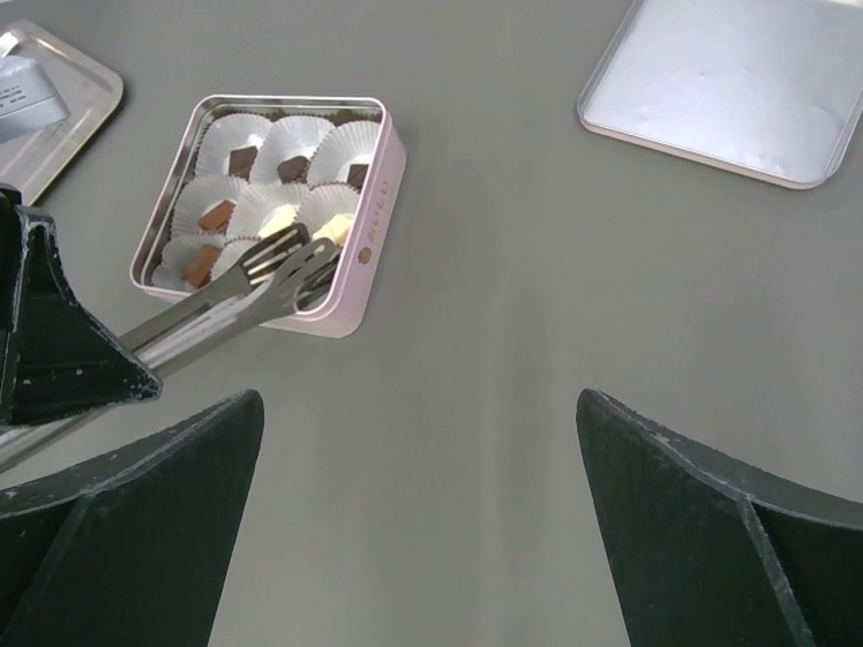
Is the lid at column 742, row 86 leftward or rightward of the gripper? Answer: Right
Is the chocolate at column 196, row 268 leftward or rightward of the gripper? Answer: Left
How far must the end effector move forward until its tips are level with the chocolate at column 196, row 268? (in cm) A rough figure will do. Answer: 24 cm
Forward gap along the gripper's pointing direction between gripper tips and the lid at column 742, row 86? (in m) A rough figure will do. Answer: 0.31 m
